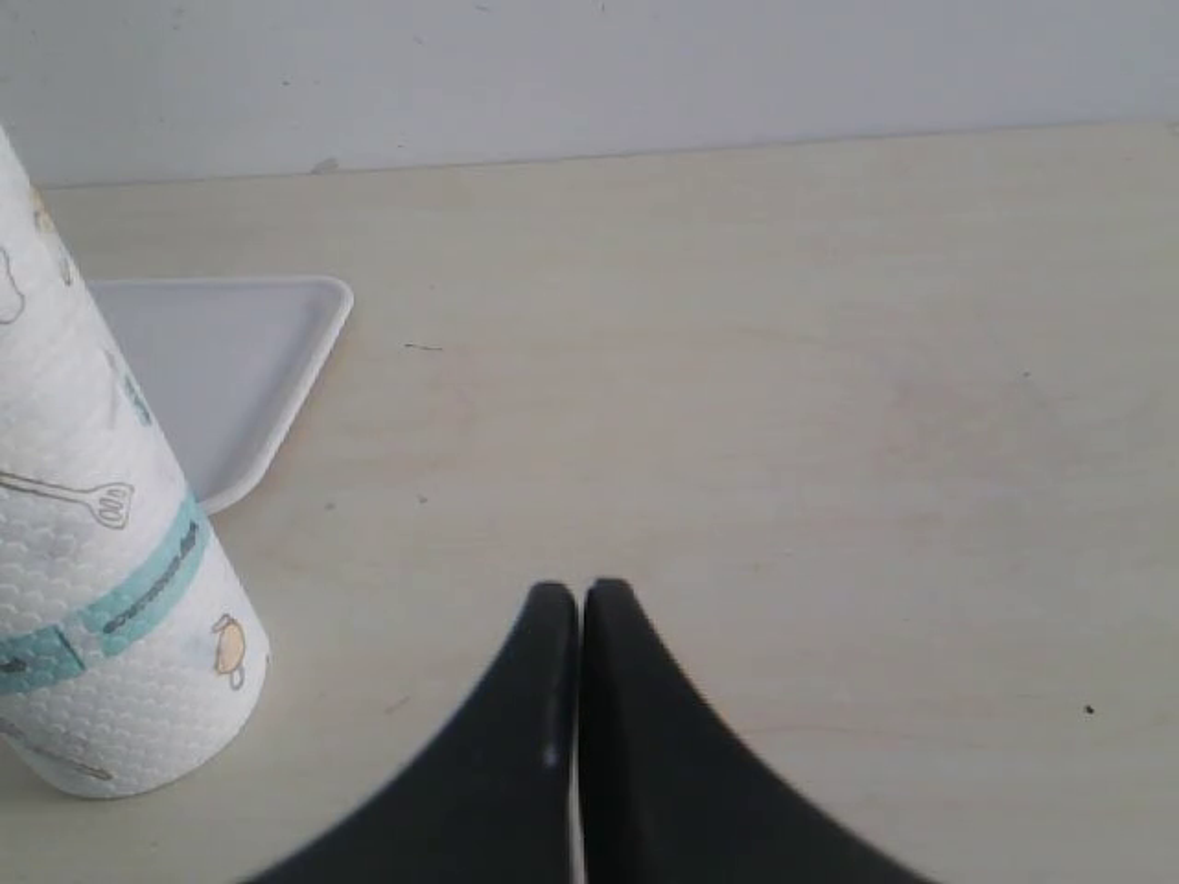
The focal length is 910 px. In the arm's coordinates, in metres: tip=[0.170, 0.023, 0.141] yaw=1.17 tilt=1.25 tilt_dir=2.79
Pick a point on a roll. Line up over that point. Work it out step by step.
Roll: at (102, 555)
Spot straight below the gripper: below the picture
Error right in the picture: about -0.135 m
Error up in the picture: about 0.087 m
Picture right, in the arm's axes = (cos(yaw), sin(yaw)) = (cos(1.17), sin(1.17)) = (0.390, 0.921)
Picture up, in the arm's axes = (-sin(yaw), cos(yaw)) = (-0.921, 0.390)
Move = error right * picture right + error up * picture up = -0.135 * (0.390, 0.921) + 0.087 * (-0.921, 0.390) = (-0.133, -0.090) m
Target = tip + move = (0.170, 0.023) + (-0.133, -0.090) = (0.037, -0.067) m
Length of the move = sqrt((-0.133)^2 + (-0.090)^2) = 0.161 m
Lined up to begin with (within 0.02 m)? 0.161 >= 0.02, so no
